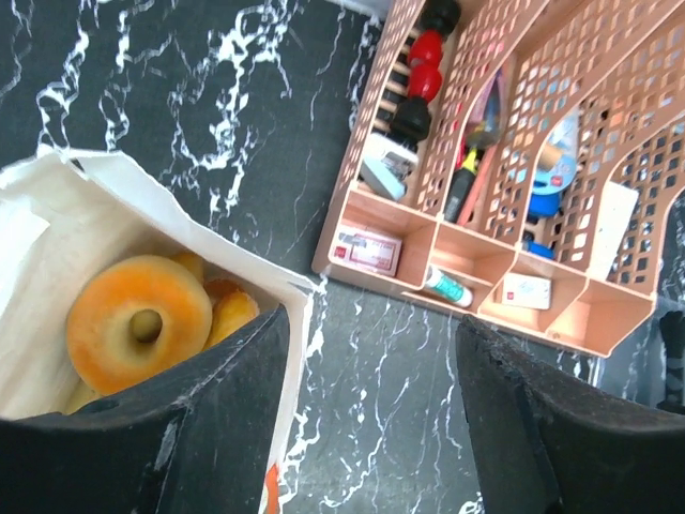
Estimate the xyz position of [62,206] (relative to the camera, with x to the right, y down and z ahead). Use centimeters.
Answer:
(-12.5, -2.3, 21.6)

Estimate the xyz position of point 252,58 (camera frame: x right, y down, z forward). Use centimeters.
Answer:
(-8.9, -19.7, 46.8)

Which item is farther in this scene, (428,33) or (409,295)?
(428,33)

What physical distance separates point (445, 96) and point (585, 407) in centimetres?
47.0

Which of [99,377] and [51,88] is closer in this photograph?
[99,377]

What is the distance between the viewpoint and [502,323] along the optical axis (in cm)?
44.5

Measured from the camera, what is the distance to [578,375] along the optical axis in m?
0.50

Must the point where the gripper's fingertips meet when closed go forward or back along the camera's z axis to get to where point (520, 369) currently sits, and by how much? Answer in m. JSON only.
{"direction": "back", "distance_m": 0.059}

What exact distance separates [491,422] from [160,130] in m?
0.42

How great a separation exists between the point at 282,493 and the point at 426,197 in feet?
1.00

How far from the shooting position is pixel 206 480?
8.4 cm

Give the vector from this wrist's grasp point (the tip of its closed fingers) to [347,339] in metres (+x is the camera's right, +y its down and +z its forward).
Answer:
(-0.003, 0.061, 0.304)

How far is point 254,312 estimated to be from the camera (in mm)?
356

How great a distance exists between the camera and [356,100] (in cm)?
48.7

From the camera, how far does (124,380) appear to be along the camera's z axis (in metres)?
0.30

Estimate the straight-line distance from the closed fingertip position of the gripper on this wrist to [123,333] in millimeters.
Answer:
216

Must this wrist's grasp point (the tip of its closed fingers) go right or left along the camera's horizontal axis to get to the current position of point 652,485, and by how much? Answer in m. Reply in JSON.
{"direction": "right", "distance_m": 0.023}

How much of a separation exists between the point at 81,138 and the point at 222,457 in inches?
16.37

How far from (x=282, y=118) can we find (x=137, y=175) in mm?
309

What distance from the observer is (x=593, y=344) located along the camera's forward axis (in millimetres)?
487

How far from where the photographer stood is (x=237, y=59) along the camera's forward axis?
46.4 cm

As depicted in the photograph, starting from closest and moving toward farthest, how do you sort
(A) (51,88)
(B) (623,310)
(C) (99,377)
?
1. (C) (99,377)
2. (A) (51,88)
3. (B) (623,310)

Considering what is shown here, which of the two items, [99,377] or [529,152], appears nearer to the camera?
[99,377]

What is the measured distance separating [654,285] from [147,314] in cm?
45.3

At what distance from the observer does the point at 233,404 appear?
9.8 cm

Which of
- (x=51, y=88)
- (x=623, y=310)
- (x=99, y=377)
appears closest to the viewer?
(x=99, y=377)

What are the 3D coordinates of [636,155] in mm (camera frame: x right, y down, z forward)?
(340, -117, 508)
